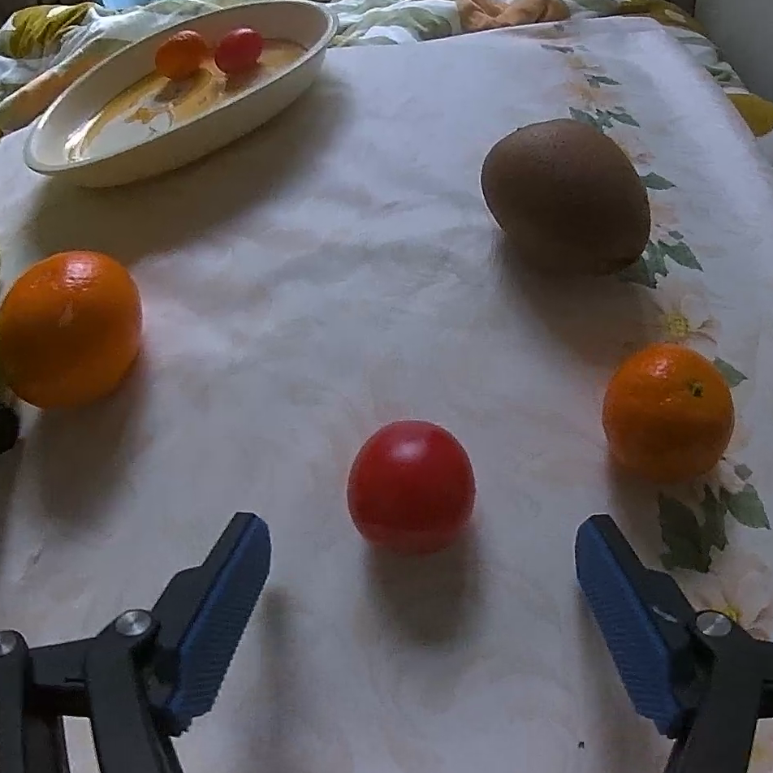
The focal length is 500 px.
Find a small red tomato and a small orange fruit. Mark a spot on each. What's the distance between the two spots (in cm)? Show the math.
Small red tomato: pixel (411, 489), depth ≈ 11.1 cm
Small orange fruit: pixel (668, 404), depth ≈ 11.1 cm
Gap in the image plane ≈ 6.5 cm
Depth gap = 11.1 − 11.1 = 0.0 cm
Distance = √(gap in the image plane² + depth gap²) = √(6.5² + 0.0²) = 6.5 cm
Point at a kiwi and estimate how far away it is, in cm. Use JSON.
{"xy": [564, 192], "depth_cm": 14.2}
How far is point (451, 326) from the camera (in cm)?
15.8
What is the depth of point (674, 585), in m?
0.080
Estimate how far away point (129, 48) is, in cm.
25.0
